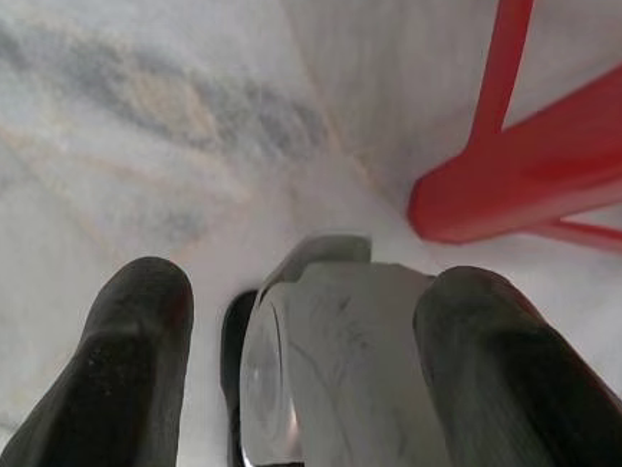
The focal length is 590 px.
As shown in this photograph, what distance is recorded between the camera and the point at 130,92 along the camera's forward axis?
0.605m

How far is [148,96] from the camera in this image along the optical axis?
23.92 inches

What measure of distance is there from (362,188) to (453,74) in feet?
0.529

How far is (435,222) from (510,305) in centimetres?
51.5

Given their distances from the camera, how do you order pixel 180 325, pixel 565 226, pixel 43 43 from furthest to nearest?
pixel 43 43 → pixel 565 226 → pixel 180 325

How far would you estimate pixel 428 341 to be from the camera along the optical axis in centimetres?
9.8

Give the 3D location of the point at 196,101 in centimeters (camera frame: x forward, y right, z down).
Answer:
(61.4, -12.1, -13.8)

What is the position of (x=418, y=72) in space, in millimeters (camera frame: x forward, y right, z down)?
(654, 115, -173)

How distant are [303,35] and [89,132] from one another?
0.813ft

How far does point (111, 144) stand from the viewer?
59.9cm

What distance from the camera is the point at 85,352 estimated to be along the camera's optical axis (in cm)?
7.6

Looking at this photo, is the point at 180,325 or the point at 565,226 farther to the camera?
the point at 565,226

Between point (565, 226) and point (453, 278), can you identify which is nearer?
point (453, 278)

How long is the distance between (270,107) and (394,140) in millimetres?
137

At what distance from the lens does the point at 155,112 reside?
607mm

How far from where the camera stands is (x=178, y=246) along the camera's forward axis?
0.601 meters

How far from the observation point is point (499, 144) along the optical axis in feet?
1.622

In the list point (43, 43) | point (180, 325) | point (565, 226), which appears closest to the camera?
point (180, 325)

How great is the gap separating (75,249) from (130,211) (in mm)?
68

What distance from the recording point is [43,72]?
59.4 cm

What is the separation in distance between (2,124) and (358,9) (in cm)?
39.4

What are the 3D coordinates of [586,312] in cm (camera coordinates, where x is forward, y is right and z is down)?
(66.7, 30.5, 8.9)
